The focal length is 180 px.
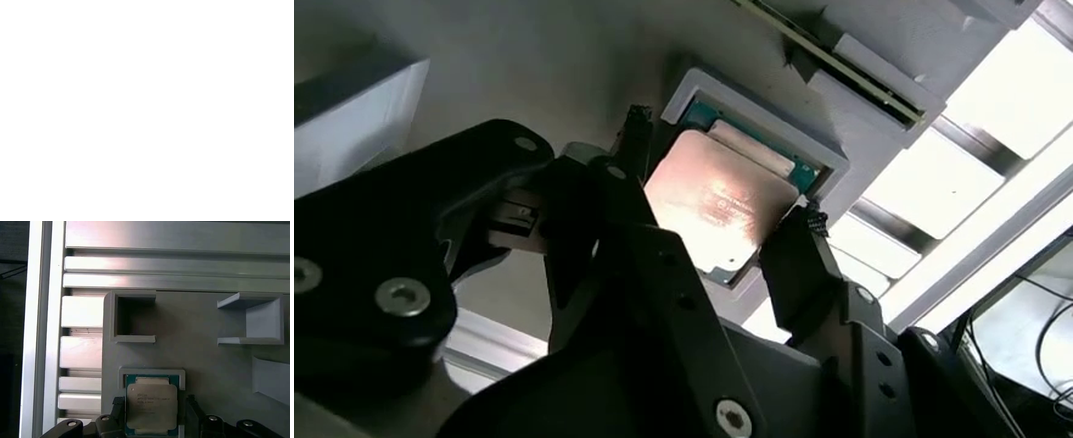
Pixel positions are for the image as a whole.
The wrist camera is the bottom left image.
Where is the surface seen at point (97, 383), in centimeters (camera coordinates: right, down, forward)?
(-4.5, 5.1, 17.4)

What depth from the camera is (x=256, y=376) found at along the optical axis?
16.4cm

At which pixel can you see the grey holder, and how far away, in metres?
(204, 370), 0.167 metres

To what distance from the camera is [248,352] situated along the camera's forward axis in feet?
0.549

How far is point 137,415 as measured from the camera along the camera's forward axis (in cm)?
15.1

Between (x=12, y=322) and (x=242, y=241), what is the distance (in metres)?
1.218

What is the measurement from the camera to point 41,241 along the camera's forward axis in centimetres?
17.8

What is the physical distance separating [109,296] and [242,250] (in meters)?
0.140

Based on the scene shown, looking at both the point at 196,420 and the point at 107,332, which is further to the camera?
the point at 107,332

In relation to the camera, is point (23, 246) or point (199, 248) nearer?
point (199, 248)

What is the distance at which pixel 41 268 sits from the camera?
178 mm

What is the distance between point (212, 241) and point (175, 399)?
0.155 meters

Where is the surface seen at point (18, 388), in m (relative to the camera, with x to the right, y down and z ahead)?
(-0.718, 0.327, 1.015)

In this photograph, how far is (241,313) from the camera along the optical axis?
0.552ft

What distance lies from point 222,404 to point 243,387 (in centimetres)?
2.5

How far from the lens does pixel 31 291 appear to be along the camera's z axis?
0.579 ft

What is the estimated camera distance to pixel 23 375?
0.572 ft
